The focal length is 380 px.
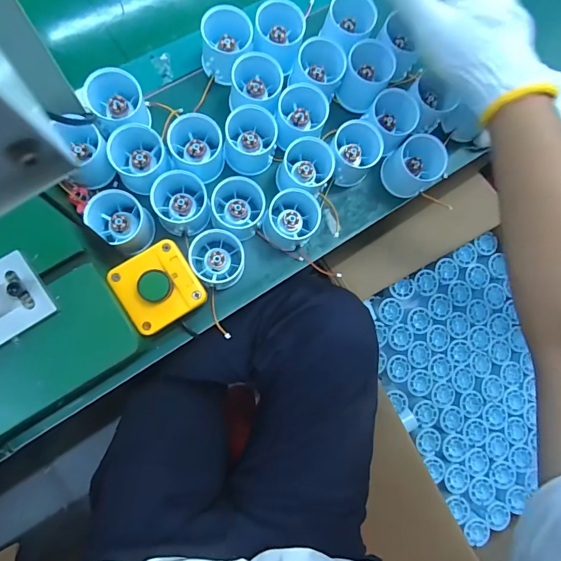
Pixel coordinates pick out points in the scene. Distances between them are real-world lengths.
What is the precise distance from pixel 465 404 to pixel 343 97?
696 mm

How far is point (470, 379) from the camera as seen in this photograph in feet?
2.73

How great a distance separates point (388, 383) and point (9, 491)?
39.16 inches

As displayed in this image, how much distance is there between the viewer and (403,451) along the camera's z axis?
66.7 cm

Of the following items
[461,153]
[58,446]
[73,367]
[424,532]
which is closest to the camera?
[73,367]

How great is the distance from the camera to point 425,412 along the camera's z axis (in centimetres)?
81.2

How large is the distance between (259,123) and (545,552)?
0.43 meters

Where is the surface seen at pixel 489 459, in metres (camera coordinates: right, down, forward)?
(0.440, 0.376, 0.804)

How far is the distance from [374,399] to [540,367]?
0.615 feet

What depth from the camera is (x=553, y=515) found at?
0.788 feet

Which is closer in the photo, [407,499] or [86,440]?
[407,499]

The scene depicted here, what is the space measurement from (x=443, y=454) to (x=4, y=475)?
1061 millimetres

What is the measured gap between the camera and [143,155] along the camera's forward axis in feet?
1.24

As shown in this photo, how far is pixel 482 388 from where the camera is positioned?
834 mm

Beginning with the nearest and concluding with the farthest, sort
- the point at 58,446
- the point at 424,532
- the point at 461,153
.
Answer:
1. the point at 461,153
2. the point at 424,532
3. the point at 58,446

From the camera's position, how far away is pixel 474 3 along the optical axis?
0.991 ft

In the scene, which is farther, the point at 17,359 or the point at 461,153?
the point at 461,153

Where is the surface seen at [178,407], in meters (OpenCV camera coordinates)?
(-0.147, 0.182, 0.549)

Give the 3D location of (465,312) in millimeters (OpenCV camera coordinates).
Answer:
(408, 70, 842)

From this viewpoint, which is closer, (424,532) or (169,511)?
(169,511)

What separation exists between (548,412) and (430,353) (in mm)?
542

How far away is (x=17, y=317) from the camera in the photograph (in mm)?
310

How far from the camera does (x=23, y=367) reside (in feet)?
1.03
